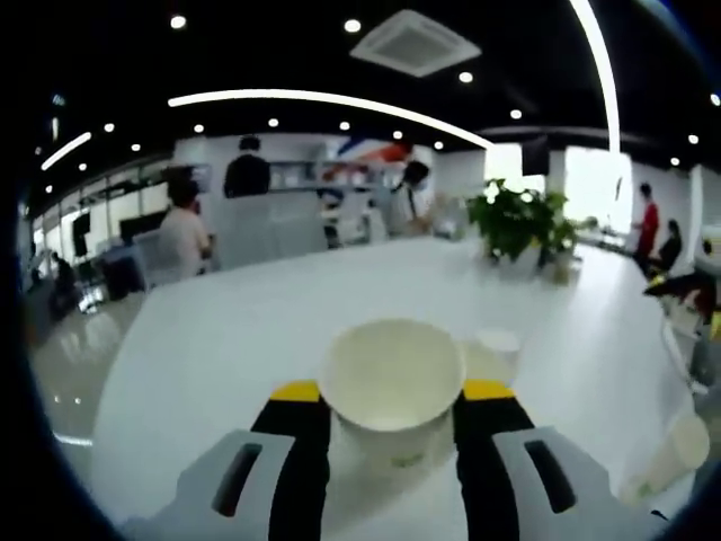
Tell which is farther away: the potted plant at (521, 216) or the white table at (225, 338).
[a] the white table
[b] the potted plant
b
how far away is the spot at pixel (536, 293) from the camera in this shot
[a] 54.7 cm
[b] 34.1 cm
a
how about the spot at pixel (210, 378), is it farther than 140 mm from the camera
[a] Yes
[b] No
a
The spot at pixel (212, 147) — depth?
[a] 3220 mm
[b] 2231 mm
a
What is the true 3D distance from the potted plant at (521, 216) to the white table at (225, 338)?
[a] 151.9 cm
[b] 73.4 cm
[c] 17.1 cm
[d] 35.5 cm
b
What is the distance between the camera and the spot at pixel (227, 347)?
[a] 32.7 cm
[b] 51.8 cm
a
